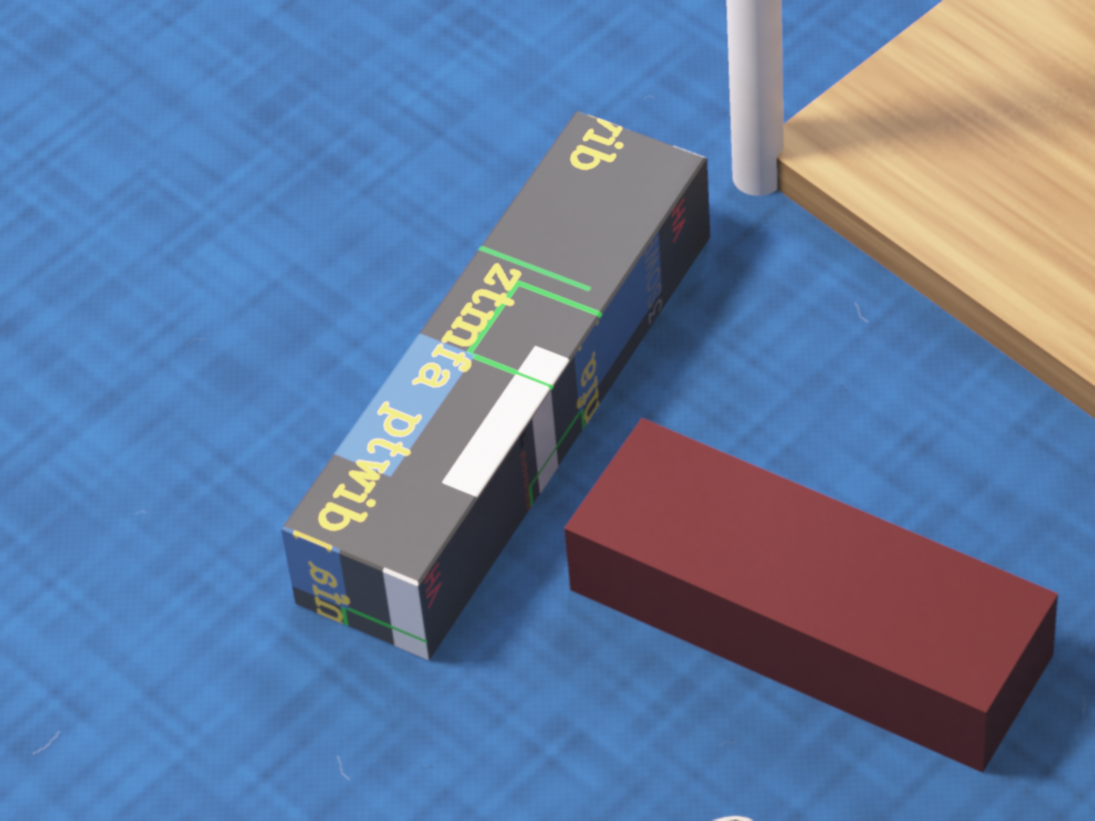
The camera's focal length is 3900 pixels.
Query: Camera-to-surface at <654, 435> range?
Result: roughly 112 cm
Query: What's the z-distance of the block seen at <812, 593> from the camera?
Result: roughly 109 cm
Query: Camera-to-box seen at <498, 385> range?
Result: roughly 113 cm
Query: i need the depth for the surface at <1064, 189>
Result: roughly 119 cm
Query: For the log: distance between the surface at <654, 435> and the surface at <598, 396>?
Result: roughly 5 cm
